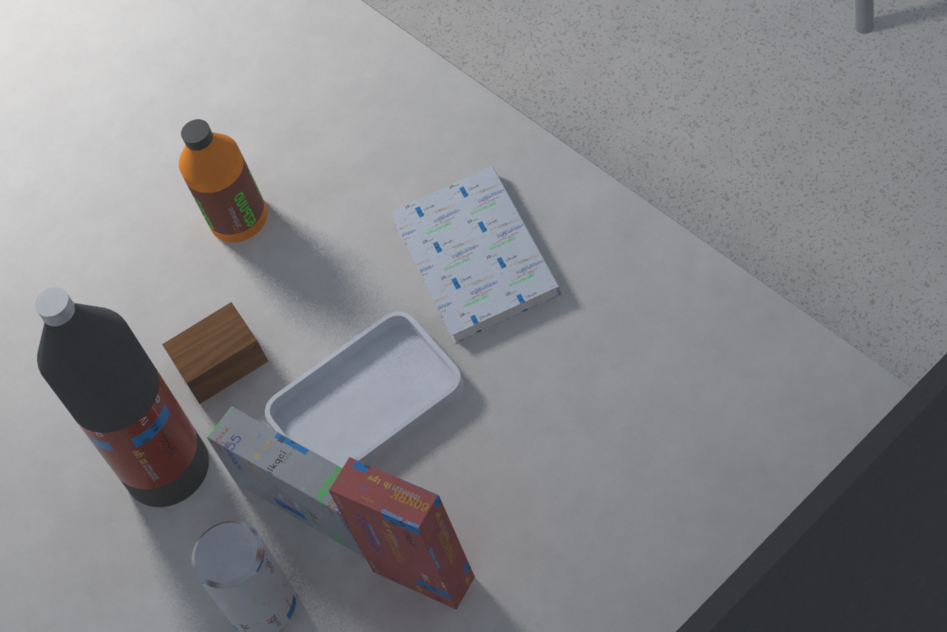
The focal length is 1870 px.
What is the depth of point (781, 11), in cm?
291.2
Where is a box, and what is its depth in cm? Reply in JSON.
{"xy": [281, 473], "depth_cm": 172.5}
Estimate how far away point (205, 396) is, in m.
1.893
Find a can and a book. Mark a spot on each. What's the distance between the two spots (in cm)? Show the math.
Can: at (243, 578), depth ≈ 164.7 cm
Book: at (475, 254), depth ≈ 191.2 cm
Offset in the image plane ≈ 35.8 cm
Depth offset = 191.2 − 164.7 = 26.5 cm
Distance = √(offset in the image plane² + depth offset²) = √(35.8² + 26.5²) = 44.5 cm
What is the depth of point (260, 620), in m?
1.712
